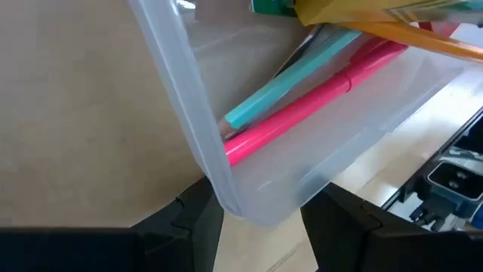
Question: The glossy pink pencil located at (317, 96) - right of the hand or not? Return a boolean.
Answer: True

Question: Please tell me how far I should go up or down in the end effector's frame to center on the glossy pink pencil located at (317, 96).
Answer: Up by 3.7 cm

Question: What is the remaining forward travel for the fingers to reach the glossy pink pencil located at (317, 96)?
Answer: About 0.8 cm

